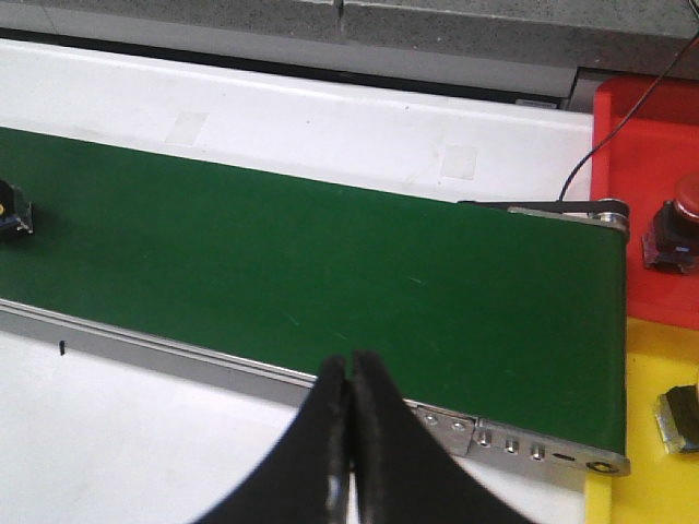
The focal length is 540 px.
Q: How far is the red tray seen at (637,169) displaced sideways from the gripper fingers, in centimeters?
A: right: 24.6cm
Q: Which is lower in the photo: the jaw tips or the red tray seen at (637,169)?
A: the jaw tips
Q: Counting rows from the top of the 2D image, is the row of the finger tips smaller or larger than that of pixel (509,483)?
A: smaller
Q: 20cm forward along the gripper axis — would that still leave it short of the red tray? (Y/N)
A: Y
